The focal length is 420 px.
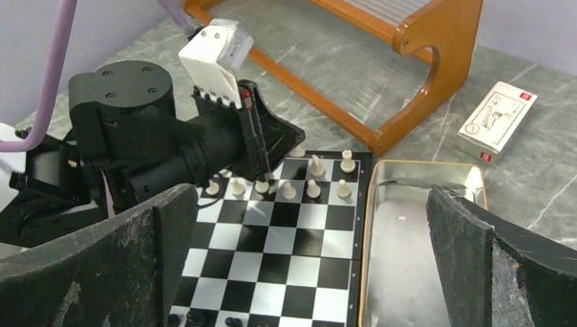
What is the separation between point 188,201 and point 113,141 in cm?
19.1

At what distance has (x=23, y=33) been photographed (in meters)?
0.656

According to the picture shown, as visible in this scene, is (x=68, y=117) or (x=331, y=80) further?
(x=68, y=117)

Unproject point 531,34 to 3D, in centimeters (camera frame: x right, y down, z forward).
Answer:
(34.6, -18.3, 55.0)

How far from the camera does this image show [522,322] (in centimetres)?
7.5

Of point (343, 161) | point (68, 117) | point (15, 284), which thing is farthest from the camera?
point (68, 117)

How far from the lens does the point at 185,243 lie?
0.482ft

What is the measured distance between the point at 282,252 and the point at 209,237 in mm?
87

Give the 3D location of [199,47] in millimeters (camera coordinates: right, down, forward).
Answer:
(-75, -99, 356)

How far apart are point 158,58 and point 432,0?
491 millimetres

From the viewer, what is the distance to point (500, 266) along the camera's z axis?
0.274 feet

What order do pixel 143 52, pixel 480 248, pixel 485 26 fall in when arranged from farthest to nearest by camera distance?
pixel 143 52 > pixel 485 26 > pixel 480 248

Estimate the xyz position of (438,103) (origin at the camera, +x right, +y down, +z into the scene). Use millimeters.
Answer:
(203, -81, 541)

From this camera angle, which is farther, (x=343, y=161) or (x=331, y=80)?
(x=331, y=80)

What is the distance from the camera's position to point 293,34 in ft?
2.313

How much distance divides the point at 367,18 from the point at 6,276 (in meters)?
0.430

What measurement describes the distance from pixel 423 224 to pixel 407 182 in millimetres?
59

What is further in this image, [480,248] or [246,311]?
[246,311]

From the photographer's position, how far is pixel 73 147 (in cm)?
32.9

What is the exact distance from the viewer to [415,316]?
0.400 m

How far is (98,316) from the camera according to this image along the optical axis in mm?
92

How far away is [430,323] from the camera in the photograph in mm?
393

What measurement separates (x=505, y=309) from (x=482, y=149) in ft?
1.423
